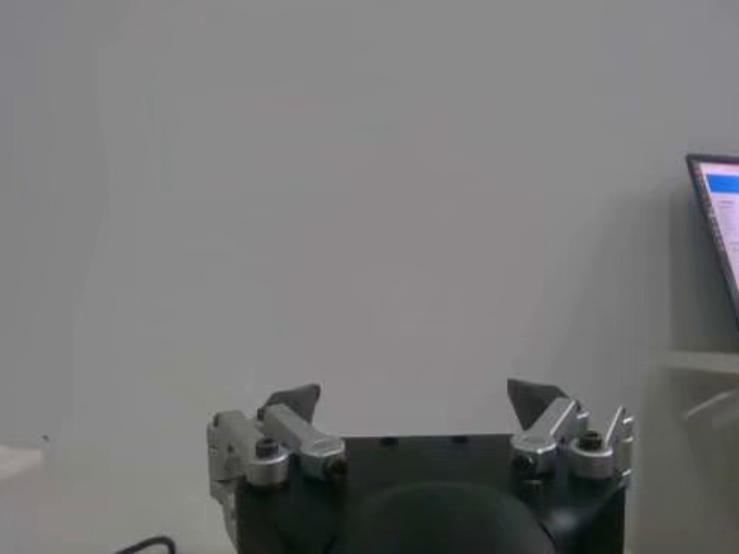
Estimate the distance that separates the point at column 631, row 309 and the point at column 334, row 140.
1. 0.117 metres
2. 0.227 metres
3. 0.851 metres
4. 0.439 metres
4
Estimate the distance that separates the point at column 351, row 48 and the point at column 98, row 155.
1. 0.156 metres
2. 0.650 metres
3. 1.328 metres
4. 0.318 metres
4
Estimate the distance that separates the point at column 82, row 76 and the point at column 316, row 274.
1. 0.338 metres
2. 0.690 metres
1
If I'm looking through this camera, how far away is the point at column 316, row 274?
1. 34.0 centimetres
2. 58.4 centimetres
2
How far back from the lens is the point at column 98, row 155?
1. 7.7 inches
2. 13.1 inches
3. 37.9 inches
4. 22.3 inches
4
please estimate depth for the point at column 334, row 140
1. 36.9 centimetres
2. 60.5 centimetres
2
